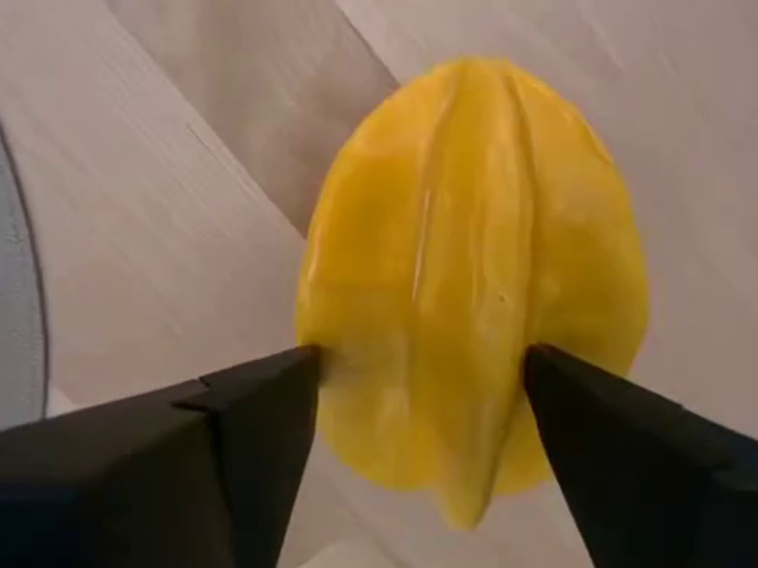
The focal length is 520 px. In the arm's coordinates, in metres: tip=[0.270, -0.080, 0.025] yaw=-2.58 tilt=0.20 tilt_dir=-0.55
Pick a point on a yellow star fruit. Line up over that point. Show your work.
Yellow star fruit: at (471, 284)
Spot straight below the gripper: (431, 373)
Error right in the picture ~ 0.007 m
Error up in the picture ~ 0.020 m
Picture right, in the arm's axes = (cos(yaw), sin(yaw)) = (cos(-2.58), sin(-2.58)) = (-0.846, -0.533)
Picture up, in the arm's axes = (-sin(yaw), cos(yaw)) = (0.533, -0.846)
Move = error right * picture right + error up * picture up = 0.007 * (-0.846, -0.533) + 0.020 * (0.533, -0.846) = (0.005, -0.021) m
Goal = tip + move = (0.270, -0.080) + (0.005, -0.021) = (0.275, -0.101) m
Length of the move = sqrt(0.005**2 + (-0.021)**2) = 0.022 m
Lined up already (within 0.02 m)? 0.022 >= 0.02, so no
